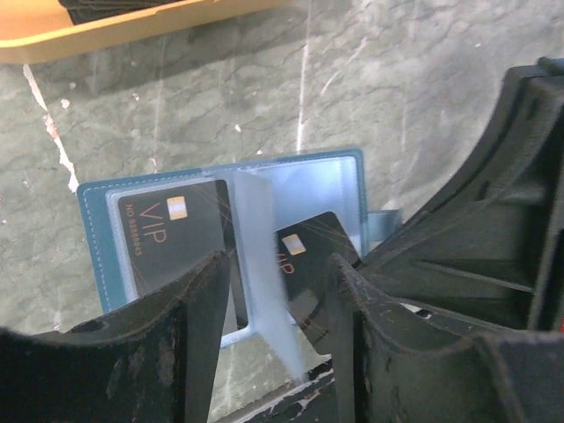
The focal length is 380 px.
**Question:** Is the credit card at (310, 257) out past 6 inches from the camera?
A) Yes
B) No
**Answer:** A)

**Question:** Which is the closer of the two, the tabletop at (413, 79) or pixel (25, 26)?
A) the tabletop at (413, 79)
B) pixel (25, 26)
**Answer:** B)

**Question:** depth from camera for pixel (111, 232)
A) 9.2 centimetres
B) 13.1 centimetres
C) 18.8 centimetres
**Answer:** C)

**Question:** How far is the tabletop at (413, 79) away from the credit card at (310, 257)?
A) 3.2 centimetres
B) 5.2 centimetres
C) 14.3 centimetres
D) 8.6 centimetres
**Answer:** C)

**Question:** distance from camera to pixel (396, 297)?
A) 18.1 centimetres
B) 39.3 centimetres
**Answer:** A)

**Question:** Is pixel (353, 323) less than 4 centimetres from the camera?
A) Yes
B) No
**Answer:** B)

